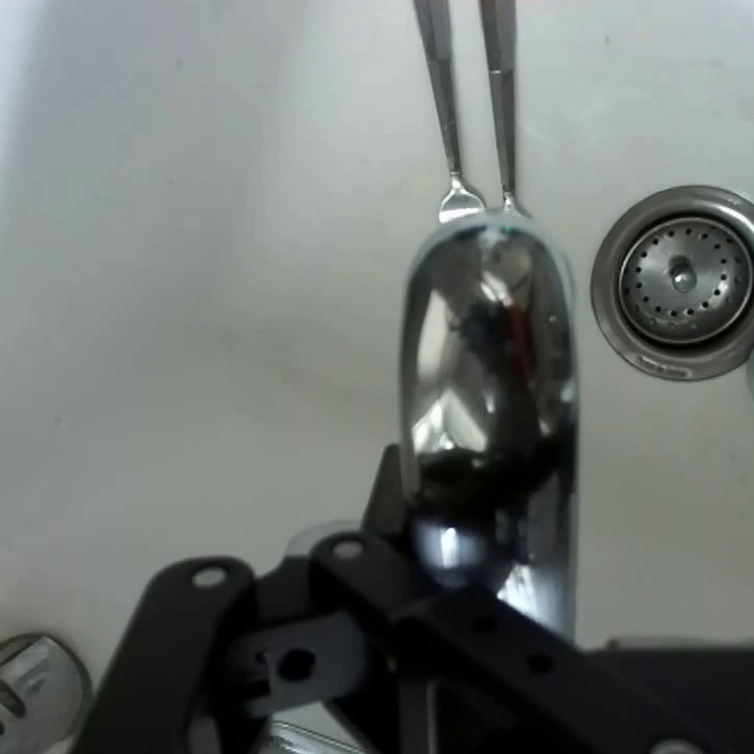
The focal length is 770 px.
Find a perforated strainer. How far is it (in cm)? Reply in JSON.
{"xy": [687, 273], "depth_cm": 46.3}
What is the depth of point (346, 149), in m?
0.448
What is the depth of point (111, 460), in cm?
38.0
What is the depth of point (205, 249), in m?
0.440
